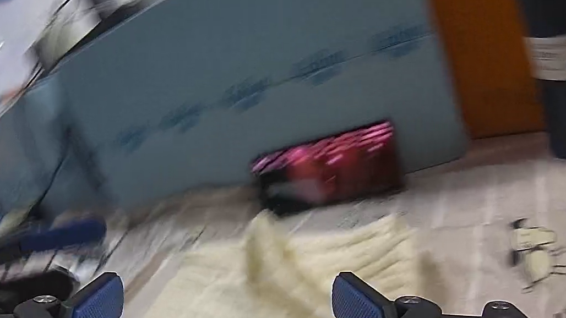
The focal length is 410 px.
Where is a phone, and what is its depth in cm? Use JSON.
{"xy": [347, 165], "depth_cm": 41.3}
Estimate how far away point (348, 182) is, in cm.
41.2
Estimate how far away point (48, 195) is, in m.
0.703
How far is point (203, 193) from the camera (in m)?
0.511
